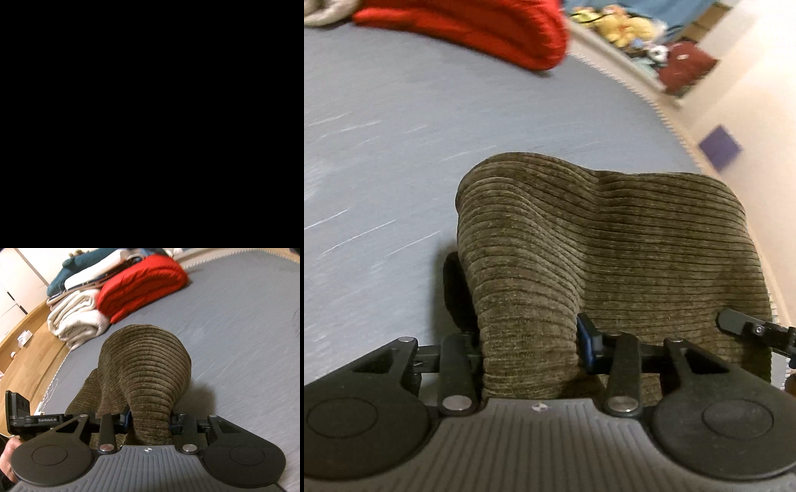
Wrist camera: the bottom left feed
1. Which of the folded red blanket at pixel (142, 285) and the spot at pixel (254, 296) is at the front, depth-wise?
The spot at pixel (254, 296)
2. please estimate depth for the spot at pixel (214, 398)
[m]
Roughly 0.240 meters
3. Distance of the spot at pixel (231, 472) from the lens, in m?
Roughly 0.036 meters
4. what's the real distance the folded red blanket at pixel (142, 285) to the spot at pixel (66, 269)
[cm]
Roughly 68.4 centimeters
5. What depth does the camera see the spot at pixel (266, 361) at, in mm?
Roughly 215 millimeters
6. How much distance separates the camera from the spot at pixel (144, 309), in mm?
Roughly 752 millimeters
